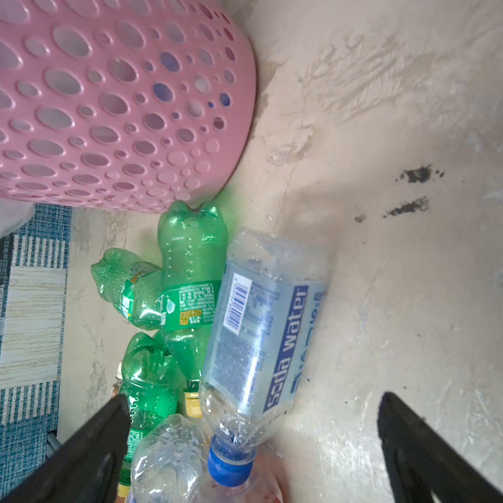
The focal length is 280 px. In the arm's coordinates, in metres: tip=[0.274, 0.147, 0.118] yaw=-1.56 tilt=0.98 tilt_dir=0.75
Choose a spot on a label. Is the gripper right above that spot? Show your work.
Label: pixel (189, 301)
Spot straight below the gripper: (375, 364)
Error right in the picture: about -0.116 m
Error up in the picture: about 0.035 m
Picture right, in the arm's axes = (cos(yaw), sin(yaw)) = (cos(-1.56), sin(-1.56)) = (0.011, -1.000)
Picture up, in the arm's axes = (-sin(yaw), cos(yaw)) = (1.000, 0.011)
Move = error right * picture right + error up * picture up = -0.116 * (0.011, -1.000) + 0.035 * (1.000, 0.011) = (0.034, 0.116) m
Goal = tip + move = (0.274, 0.147) + (0.034, 0.116) = (0.308, 0.263) m
Distance to move = sqrt(0.034^2 + 0.116^2) = 0.121 m
Lined up (within 0.02 m)? 0.121 >= 0.02, so no
